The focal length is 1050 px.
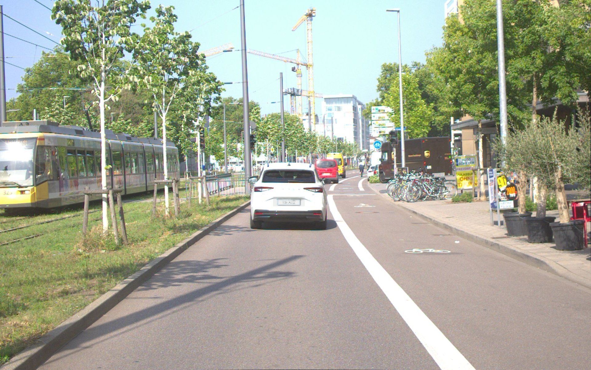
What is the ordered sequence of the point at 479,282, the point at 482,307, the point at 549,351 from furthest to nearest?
the point at 479,282
the point at 482,307
the point at 549,351

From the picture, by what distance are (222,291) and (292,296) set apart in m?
0.99

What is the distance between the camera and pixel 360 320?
10.4 meters

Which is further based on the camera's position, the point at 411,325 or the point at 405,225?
the point at 405,225

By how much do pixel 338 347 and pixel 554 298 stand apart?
4145 millimetres

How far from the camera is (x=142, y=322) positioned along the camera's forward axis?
34.0 ft

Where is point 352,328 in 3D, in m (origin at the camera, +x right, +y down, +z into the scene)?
(0.56, 1.39, 10.02)

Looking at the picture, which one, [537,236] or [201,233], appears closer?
[537,236]

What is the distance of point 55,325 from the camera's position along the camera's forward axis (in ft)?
30.9

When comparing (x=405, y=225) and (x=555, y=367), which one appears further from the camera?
(x=405, y=225)

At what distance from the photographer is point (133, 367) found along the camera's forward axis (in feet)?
26.3

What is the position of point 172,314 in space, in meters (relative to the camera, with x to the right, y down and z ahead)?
(-1.24, 1.36, 10.81)

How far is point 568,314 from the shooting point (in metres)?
10.8

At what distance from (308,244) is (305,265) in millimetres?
4235

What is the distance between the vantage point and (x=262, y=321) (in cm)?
1041

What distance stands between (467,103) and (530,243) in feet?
58.6

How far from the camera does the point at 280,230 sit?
25.0 metres

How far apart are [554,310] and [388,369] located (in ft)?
12.0

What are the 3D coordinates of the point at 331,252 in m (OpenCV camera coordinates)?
(0.68, 1.26, 18.73)

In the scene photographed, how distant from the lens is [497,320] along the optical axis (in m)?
10.4

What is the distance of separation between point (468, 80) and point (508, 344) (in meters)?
26.8

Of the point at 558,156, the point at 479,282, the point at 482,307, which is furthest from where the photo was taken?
the point at 558,156

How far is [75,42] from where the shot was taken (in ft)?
60.9
